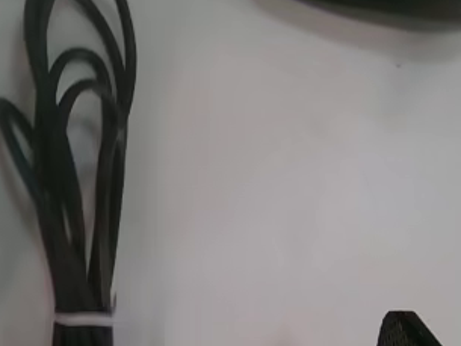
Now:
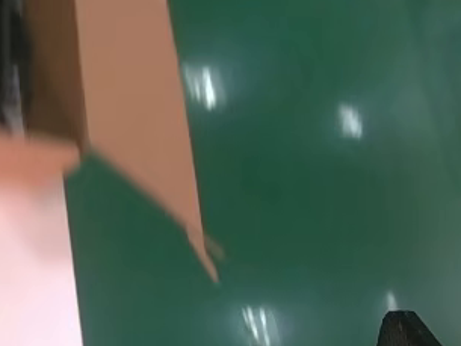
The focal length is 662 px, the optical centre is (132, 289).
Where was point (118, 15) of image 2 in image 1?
out of view
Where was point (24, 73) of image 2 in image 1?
out of view
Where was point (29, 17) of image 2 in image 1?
out of view
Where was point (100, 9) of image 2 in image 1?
out of view
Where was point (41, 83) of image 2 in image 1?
out of view
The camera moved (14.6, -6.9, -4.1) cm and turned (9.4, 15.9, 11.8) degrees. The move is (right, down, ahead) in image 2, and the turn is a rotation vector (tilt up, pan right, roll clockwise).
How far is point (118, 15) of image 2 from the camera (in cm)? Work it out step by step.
Same point in image 1: out of view, so can't triangulate
Depth by eye ≈ 40.3 cm
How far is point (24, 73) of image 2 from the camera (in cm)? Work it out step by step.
Same point in image 1: out of view, so can't triangulate
Depth by eye ≈ 36.9 cm
